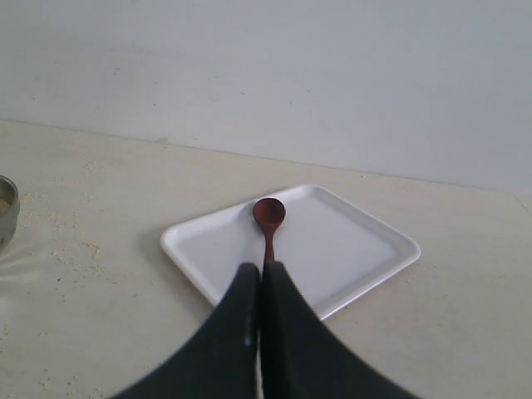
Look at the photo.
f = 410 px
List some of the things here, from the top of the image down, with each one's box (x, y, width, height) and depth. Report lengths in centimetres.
white tray: [160, 185, 261, 134]; 48.4 cm
dark red spoon: [253, 198, 33, 65]; 52.1 cm

